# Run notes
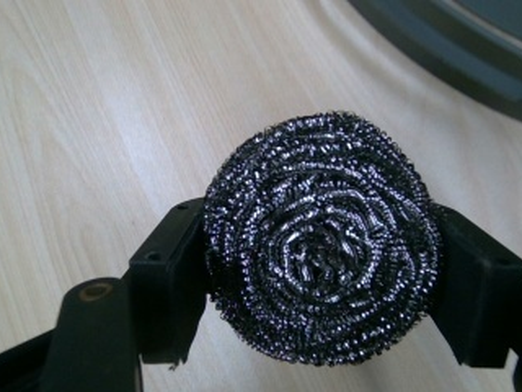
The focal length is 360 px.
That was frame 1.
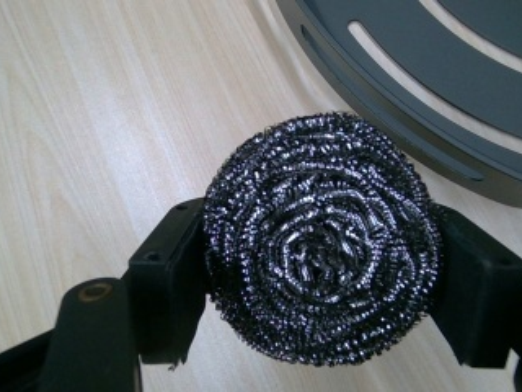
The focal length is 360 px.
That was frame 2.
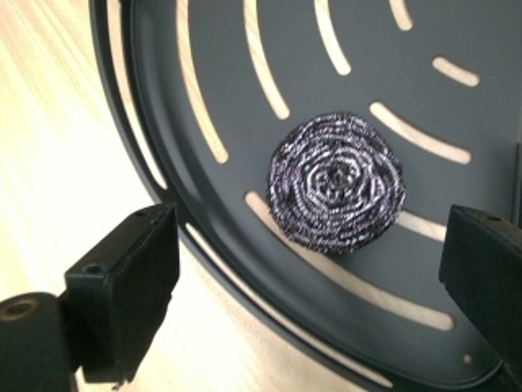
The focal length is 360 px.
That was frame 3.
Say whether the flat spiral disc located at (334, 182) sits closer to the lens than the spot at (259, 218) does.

yes

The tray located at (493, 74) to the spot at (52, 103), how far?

9.6 in

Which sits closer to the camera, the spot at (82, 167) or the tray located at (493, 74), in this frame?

the tray located at (493, 74)

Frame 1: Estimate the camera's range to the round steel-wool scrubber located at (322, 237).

2.4 in

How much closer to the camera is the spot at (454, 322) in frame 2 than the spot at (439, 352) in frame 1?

3.2 in

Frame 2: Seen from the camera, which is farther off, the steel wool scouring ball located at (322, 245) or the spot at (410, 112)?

the spot at (410, 112)

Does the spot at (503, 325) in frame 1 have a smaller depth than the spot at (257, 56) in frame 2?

yes

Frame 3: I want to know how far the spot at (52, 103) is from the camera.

8.4 in

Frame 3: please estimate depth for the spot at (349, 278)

6.8 in

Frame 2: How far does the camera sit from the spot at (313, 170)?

2.5 in

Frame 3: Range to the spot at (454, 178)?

6.8 in

